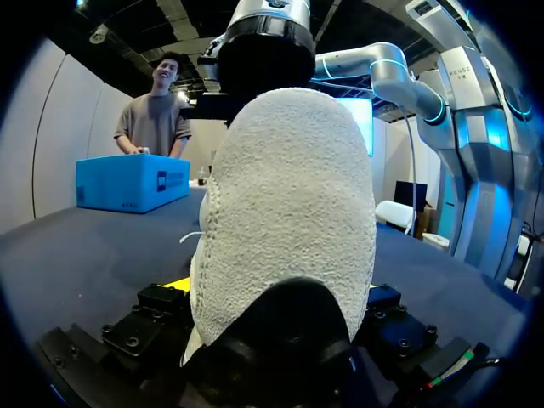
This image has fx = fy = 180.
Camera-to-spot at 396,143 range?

2150mm

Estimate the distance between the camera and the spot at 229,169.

71mm

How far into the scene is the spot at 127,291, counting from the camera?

108mm

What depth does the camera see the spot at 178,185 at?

568mm

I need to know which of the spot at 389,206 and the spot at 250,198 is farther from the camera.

the spot at 389,206

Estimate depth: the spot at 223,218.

66mm

